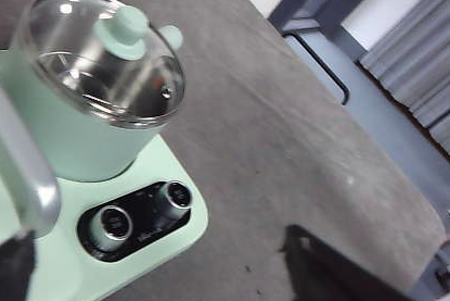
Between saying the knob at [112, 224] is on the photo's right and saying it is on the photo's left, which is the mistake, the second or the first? The first
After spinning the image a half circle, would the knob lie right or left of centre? Right
